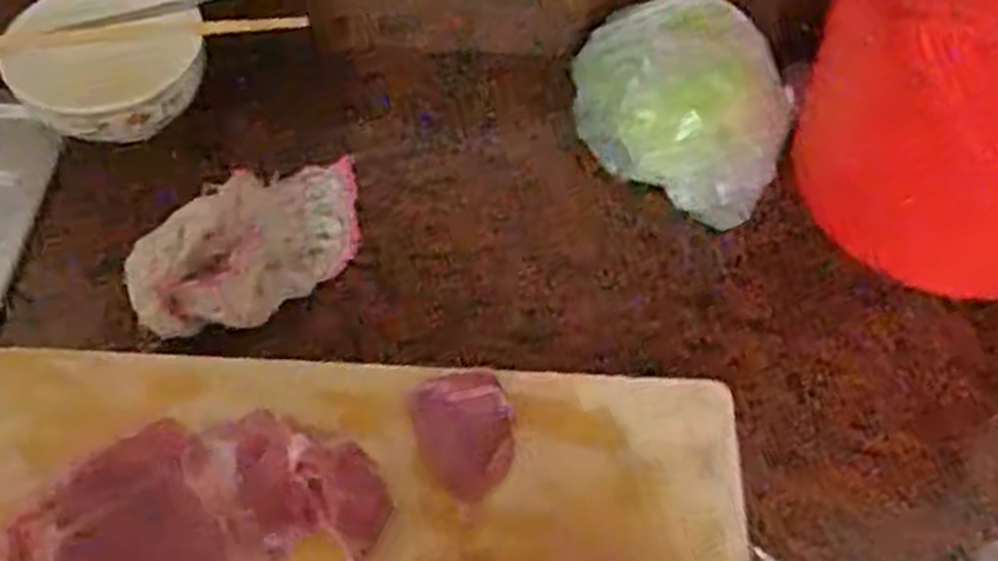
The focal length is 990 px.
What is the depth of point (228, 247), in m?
0.532
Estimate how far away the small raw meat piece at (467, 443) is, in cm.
49.1
